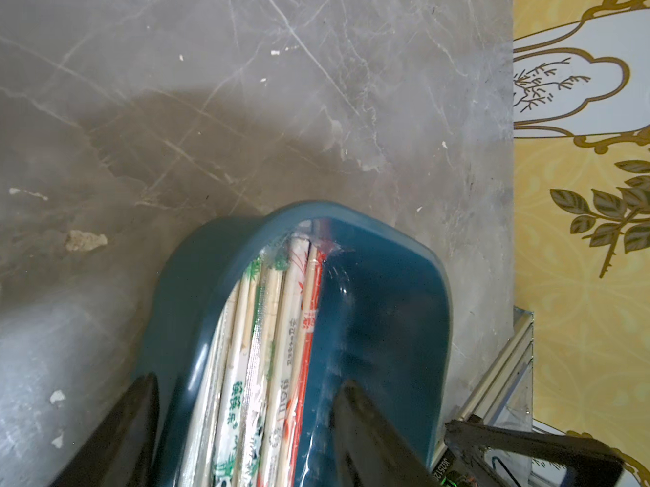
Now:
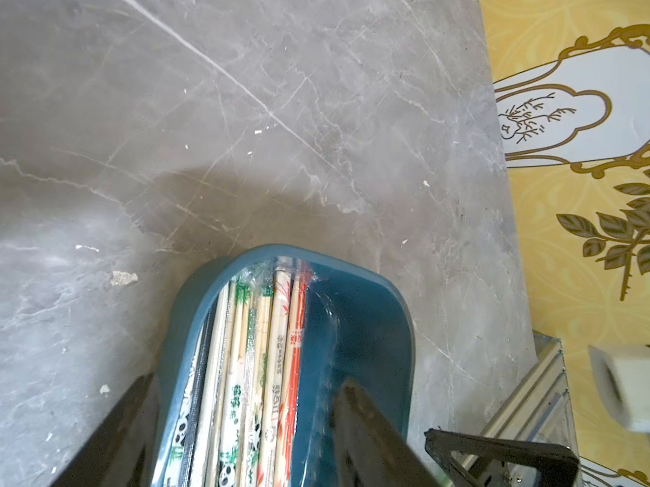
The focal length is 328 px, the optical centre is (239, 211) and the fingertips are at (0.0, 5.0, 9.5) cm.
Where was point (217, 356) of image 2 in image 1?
[216, 346]
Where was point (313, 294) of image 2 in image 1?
[328, 267]
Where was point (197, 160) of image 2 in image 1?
[195, 80]
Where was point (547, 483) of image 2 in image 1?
[585, 483]
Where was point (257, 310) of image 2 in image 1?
[266, 287]
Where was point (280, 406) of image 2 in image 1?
[287, 403]
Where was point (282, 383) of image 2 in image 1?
[292, 376]
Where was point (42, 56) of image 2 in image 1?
out of view
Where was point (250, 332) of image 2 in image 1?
[257, 315]
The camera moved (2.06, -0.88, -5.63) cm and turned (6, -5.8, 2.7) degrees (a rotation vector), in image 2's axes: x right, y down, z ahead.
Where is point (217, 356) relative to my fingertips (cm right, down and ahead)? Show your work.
In image 1: (216, 346)
Lens distortion: small
With the camera's turn undone = (216, 346) rotated by (-6, 5.8, -2.7) degrees = (256, 388)
Parallax in x = 256 - 217 = 39 px
Pixels from centre = 256 - 239 = 17 px
Depth = (focal length × move right - pixels from centre × move ahead) / parallax = (328 × 2.06 - 17 × (-5.63)) / 39 = (675.68 - (-95.71)) / 39 = 771.39 / 39 = 19.8 cm
Right of the camera ≈ -1.3 cm
Down from the camera ≈ 8.2 cm
From the fingertips = (right, down, depth) - fingertips = (-1.3, 8.2, 19.8) - (0.0, 5.0, 9.5) = (-1.3, 3.2, 10.3) cm
Between the fingers? no
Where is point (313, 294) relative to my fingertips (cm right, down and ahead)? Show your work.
In image 1: (328, 267)
Lens distortion: small
With the camera's turn undone = (328, 267) rotated by (-6, 5.8, -2.7) degrees = (371, 300)
Parallax in x = 371 - 313 = 58 px
Pixels from centre = 371 - 239 = 132 px
Depth = (focal length × move right - pixels from centre × move ahead) / parallax = (328 × 2.06 - 132 × (-5.63)) / 58 = (675.68 - (-743.16)) / 58 = 1418.84 / 58 = 24.5 cm
Right of the camera ≈ 5.5 cm
Down from the camera ≈ 5.8 cm
From the fingertips = (right, down, depth) - fingertips = (5.5, 5.8, 24.5) - (0.0, 5.0, 9.5) = (5.5, 0.8, 15.0) cm
Between the fingers? no
